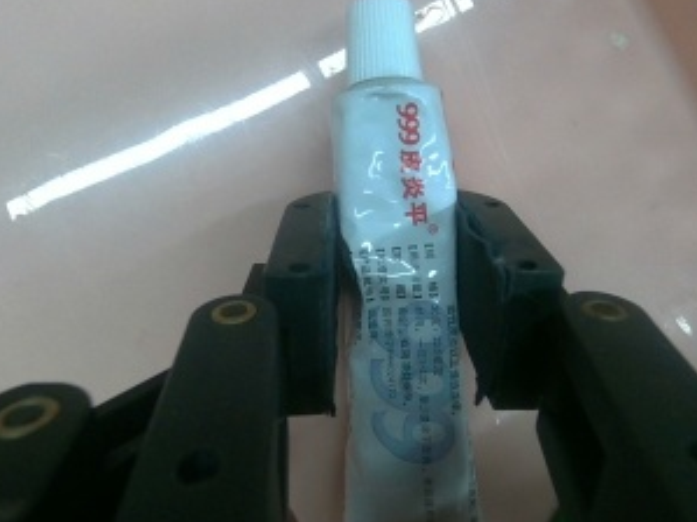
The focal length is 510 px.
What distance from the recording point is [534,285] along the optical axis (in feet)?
0.243

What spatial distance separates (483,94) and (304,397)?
0.241ft

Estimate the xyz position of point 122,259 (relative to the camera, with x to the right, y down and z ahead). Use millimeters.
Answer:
(-48, 0, 108)

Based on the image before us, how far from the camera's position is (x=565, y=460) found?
0.241 ft

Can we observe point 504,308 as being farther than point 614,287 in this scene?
No

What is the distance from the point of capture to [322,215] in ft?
0.306

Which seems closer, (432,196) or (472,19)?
(432,196)

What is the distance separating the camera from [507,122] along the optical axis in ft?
0.355

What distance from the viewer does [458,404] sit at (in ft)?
0.294

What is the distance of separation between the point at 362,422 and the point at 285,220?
40 millimetres

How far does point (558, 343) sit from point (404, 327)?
1.11 inches

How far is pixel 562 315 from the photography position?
7.3 cm

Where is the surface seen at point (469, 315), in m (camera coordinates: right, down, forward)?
(0.022, 0.010, 0.089)

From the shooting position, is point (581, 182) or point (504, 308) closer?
point (504, 308)

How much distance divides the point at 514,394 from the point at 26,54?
4.71 inches

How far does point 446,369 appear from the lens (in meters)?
0.091

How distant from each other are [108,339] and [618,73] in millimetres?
123

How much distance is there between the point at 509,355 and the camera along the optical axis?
78 millimetres

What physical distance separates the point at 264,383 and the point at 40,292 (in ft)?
0.236

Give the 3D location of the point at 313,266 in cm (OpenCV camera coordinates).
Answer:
(-0.5, 0.1, 7.8)

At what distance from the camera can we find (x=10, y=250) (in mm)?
108
